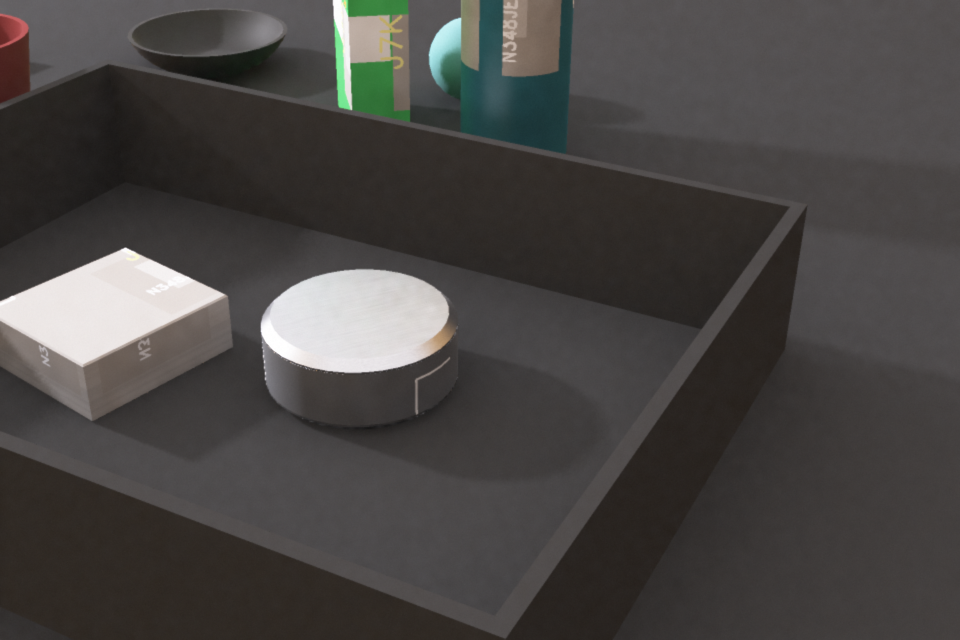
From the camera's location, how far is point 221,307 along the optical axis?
56.7 cm

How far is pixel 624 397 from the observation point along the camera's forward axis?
55.1cm

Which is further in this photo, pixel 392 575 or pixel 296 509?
pixel 296 509

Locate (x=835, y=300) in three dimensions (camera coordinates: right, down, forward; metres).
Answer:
(0.179, -0.010, 0.634)

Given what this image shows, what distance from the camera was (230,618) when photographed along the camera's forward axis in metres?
0.377

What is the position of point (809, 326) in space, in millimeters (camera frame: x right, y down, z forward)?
(160, 3, 612)

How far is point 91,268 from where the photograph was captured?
0.588m

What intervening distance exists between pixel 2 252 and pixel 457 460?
0.986 feet

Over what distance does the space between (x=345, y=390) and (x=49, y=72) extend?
1.703 ft

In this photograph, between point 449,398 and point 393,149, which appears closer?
point 449,398

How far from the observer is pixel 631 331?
23.60 inches

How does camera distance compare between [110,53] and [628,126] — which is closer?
[628,126]

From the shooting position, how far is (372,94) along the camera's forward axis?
76.6 cm

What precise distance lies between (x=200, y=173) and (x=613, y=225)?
0.250 metres

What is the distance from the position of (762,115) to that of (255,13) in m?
0.387

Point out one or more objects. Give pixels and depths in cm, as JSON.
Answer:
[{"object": "box", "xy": [111, 331], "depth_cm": 53.9}, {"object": "bowl", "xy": [208, 40], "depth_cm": 95.5}]

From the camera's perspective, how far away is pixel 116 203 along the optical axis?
716 mm

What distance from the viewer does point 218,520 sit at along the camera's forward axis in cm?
36.4
